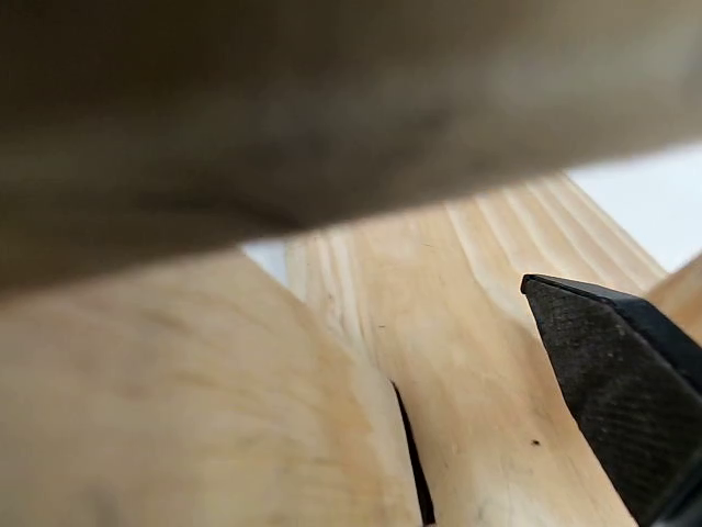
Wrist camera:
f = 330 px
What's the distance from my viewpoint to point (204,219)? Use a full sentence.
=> In this image, the depth of point (204,219) is roughly 0.076 meters.
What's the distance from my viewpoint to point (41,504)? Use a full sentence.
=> In this image, the depth of point (41,504) is roughly 0.059 meters.
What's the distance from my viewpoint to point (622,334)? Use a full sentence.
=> In this image, the depth of point (622,334) is roughly 0.062 meters.
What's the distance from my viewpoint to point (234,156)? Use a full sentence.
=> In this image, the depth of point (234,156) is roughly 0.065 meters.
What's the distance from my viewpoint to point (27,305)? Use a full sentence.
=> In this image, the depth of point (27,305) is roughly 0.079 meters.
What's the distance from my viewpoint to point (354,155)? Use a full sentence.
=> In this image, the depth of point (354,155) is roughly 0.072 meters.
